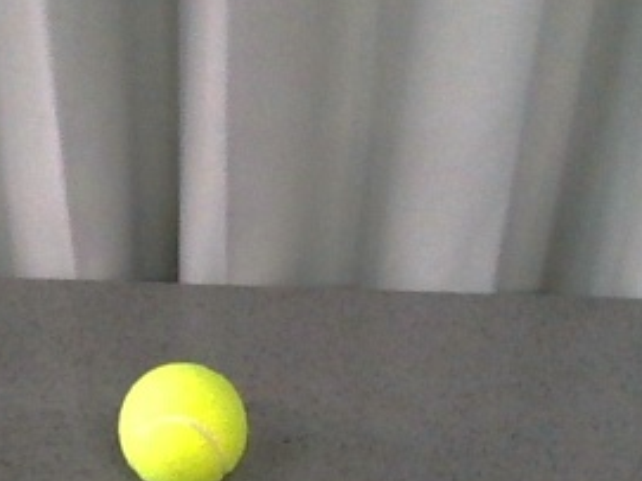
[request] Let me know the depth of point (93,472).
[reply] Approximately 0.503 m.
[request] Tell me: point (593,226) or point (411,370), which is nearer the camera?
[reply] Point (411,370).
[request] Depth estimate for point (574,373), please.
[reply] Approximately 0.638 m.
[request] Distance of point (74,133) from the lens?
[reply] Approximately 0.631 m.
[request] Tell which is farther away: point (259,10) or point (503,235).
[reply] Point (503,235).
